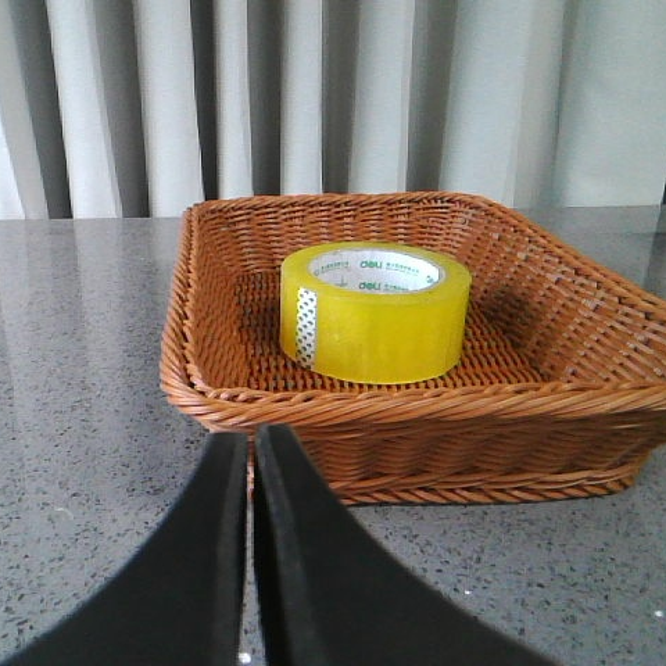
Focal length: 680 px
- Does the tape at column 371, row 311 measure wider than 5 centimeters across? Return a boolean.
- True
